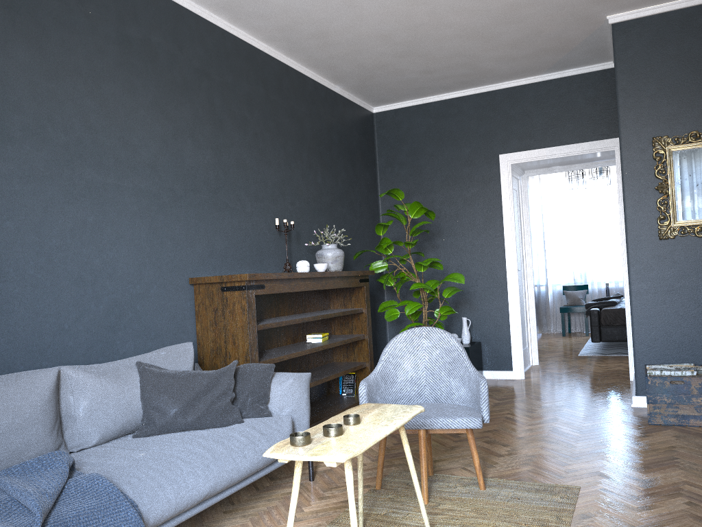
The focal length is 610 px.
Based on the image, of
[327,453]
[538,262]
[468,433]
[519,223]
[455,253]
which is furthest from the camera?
[538,262]

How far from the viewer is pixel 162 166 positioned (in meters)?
3.72

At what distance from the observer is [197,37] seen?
410cm

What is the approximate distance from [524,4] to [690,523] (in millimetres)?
3504

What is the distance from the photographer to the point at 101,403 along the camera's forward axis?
274 cm

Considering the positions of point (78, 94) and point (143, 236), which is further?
point (143, 236)

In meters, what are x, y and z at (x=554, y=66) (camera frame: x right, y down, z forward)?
(1.94, -1.96, 5.77)

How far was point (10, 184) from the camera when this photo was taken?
9.20 ft

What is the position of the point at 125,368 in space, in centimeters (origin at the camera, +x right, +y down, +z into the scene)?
(-109, 46, 294)

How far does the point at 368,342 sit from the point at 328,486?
2119 mm

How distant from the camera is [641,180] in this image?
4.62 meters

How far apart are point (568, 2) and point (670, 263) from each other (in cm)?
205

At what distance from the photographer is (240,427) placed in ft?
9.69

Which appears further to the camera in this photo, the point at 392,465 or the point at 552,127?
the point at 552,127

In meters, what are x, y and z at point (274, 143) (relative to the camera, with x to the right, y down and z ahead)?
(-0.61, -1.05, 4.89)

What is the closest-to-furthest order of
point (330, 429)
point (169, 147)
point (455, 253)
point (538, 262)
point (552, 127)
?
point (330, 429) → point (169, 147) → point (552, 127) → point (455, 253) → point (538, 262)

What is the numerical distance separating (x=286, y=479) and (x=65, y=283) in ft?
5.18

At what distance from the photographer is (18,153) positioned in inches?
112

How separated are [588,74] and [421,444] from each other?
14.5 feet

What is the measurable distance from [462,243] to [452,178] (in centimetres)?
69

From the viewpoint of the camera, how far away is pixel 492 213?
20.5ft

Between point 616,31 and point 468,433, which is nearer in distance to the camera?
point 468,433

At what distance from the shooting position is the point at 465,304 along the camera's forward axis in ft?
20.9
